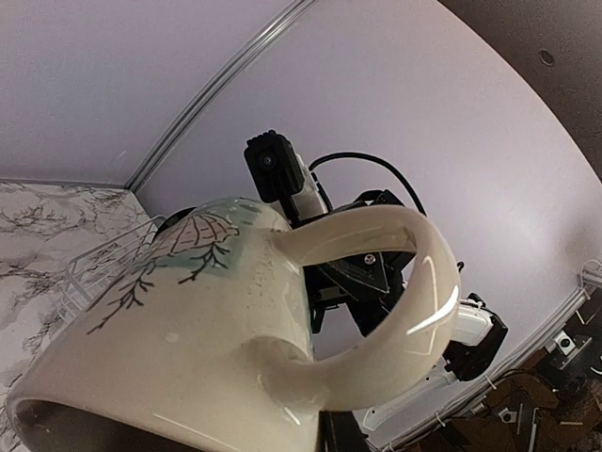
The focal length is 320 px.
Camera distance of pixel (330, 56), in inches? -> approx. 27.3 inches
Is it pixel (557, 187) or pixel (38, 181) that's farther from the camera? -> pixel (557, 187)
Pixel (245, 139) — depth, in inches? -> approx. 29.4 inches
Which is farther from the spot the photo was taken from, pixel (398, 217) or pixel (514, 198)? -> pixel (514, 198)
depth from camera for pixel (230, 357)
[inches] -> approx. 2.5 inches
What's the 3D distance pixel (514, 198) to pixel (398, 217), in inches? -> approx. 27.9 inches
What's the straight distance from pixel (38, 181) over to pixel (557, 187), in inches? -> approx. 45.7 inches
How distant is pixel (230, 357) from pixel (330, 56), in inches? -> approx. 30.6 inches
